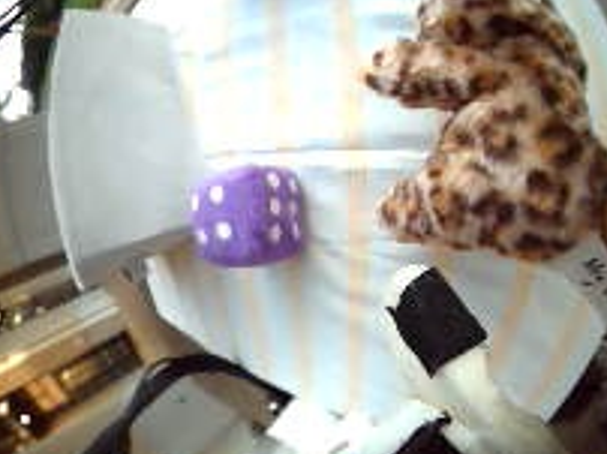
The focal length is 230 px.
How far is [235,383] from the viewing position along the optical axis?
6.938ft

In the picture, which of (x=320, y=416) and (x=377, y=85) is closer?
(x=377, y=85)

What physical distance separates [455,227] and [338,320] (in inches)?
6.33

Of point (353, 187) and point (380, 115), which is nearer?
point (380, 115)

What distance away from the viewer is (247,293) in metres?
0.264

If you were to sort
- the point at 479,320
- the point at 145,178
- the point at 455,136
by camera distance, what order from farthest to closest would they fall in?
the point at 145,178
the point at 479,320
the point at 455,136

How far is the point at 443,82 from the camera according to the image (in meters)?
0.062

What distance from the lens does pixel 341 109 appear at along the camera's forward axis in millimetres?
155

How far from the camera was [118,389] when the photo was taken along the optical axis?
2961 mm

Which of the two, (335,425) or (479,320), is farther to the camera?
(335,425)

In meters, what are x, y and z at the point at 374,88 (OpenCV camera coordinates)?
(0.029, -0.056, 0.081)

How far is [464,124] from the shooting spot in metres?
0.064

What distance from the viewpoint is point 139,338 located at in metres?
4.238

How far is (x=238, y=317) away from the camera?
29.1 cm

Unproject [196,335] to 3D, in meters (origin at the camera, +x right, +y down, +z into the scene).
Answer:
(-0.207, 0.211, 0.390)

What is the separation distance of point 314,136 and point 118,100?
20.3 centimetres

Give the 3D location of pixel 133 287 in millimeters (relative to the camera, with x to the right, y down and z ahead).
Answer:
(-2777, 985, 3103)

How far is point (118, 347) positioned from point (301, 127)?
22.034ft

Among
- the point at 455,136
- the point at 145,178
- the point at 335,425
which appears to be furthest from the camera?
the point at 335,425

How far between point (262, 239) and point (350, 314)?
0.114 metres

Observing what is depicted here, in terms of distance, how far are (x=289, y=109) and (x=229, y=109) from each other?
0.074 m

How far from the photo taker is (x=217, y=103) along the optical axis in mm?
214

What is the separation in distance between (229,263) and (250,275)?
101 mm
